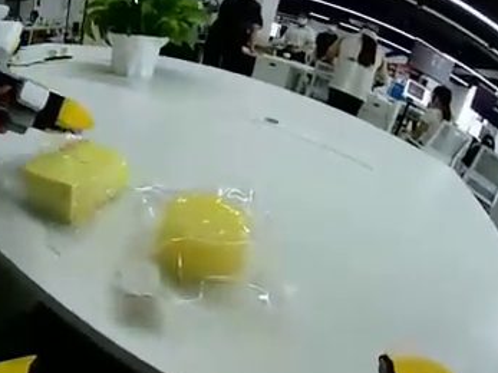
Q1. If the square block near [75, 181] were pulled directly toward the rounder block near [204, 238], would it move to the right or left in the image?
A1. right

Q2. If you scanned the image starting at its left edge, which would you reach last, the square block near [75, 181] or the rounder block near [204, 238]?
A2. the rounder block

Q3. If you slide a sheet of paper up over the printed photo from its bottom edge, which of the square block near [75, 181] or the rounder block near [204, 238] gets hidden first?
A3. the rounder block

